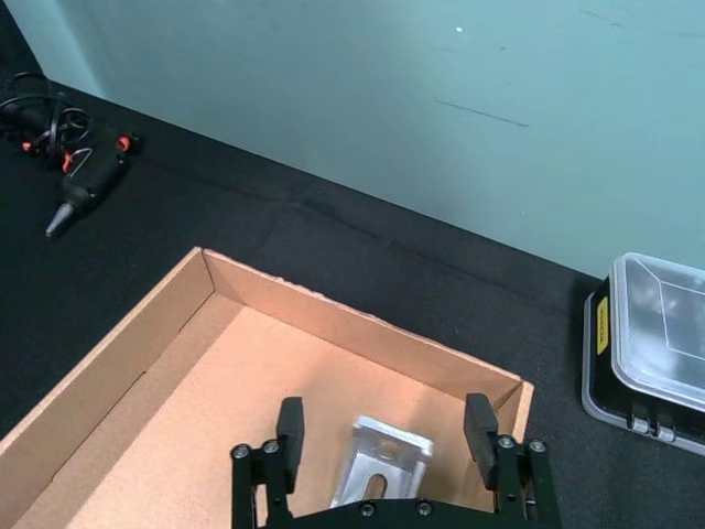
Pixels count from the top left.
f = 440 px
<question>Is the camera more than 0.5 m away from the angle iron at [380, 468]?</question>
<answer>No.</answer>
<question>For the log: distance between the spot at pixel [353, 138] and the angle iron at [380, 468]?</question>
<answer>0.535 m.</answer>
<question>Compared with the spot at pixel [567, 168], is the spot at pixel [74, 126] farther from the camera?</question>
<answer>No.</answer>
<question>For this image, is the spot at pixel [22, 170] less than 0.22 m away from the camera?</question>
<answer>No.</answer>
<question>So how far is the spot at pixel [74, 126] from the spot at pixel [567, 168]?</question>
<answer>0.522 m.</answer>
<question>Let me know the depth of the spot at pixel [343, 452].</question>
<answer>0.223 m.</answer>
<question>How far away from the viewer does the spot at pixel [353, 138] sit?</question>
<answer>0.659 m.</answer>
